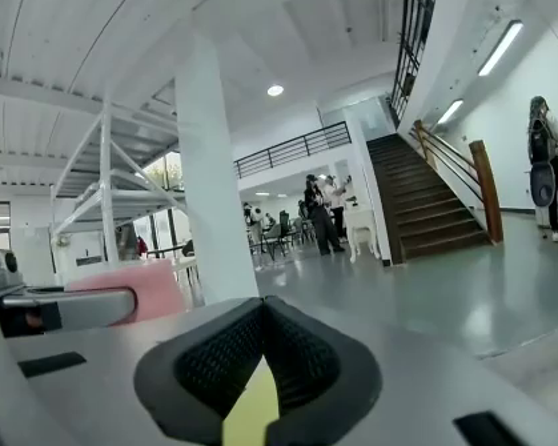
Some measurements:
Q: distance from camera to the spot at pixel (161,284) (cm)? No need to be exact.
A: 17 centimeters
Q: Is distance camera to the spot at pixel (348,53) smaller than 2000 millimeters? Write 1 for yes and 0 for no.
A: 0
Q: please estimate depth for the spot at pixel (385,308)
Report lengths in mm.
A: 1602 millimeters
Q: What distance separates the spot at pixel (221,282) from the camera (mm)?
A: 1063 millimeters
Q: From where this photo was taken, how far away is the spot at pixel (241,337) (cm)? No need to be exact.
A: 9 centimeters
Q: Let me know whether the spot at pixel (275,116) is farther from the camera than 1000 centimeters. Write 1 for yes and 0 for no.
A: 0
